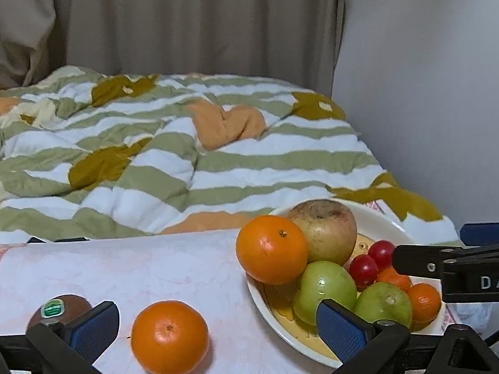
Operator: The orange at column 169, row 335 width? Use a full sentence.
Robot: The real width of the orange at column 169, row 335 is roughly 0.057 metres.
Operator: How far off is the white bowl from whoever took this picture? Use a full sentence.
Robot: The distance from the camera to the white bowl is 0.354 metres.
